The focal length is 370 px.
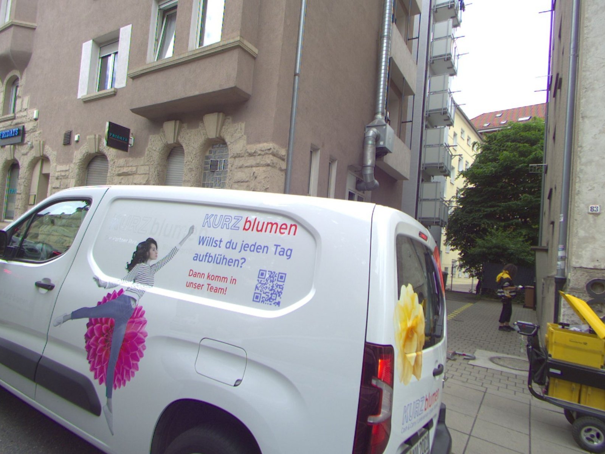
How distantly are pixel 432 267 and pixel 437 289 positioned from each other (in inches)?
4.9

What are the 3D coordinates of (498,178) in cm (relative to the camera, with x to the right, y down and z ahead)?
(1146, -269, 2213)

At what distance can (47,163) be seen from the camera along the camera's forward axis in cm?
1302

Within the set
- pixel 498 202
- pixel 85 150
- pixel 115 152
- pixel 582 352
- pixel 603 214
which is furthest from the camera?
pixel 498 202

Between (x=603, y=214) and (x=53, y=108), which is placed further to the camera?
(x=53, y=108)

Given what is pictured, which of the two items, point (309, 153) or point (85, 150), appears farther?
point (85, 150)

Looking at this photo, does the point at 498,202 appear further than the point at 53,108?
Yes

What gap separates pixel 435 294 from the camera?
2.10 metres

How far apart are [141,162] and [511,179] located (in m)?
21.0

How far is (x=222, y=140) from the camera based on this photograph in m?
8.67

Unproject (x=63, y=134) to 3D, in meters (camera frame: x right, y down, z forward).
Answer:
(-7.89, -2.92, 12.22)

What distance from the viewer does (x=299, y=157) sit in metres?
8.51

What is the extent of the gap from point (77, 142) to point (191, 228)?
11.8 metres

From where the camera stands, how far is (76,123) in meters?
11.8

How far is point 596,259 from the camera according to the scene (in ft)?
15.8

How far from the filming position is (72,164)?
11.7 meters

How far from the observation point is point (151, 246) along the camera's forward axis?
2161mm

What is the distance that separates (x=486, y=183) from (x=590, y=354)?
69.9 ft

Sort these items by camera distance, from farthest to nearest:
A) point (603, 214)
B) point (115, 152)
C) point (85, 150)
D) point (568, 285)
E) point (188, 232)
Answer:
point (85, 150)
point (115, 152)
point (568, 285)
point (603, 214)
point (188, 232)

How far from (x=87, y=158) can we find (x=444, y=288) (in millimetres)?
12234

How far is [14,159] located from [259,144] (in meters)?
11.7

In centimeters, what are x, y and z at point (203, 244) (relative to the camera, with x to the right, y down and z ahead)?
(-53, 9, 200)

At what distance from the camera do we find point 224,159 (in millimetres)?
8610
